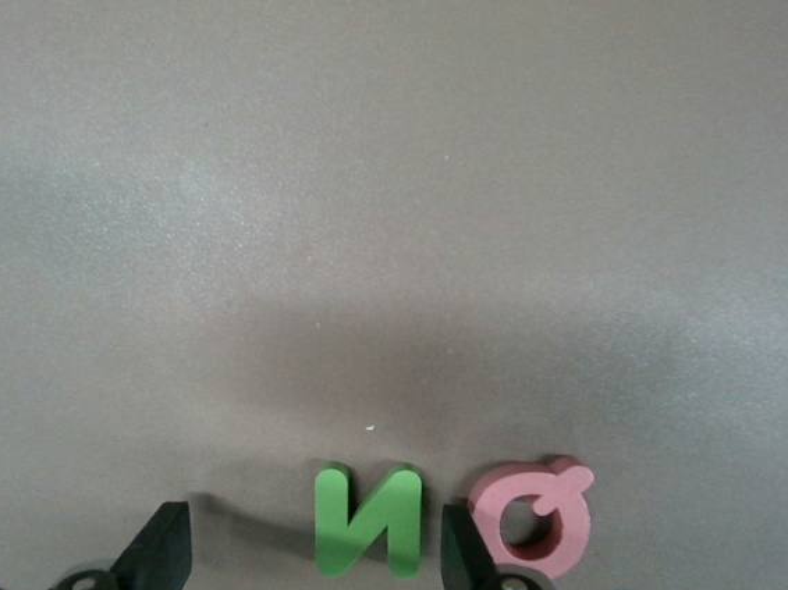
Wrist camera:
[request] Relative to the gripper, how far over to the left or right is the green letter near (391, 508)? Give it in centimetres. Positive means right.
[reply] 2.3
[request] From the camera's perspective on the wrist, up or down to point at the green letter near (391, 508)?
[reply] up
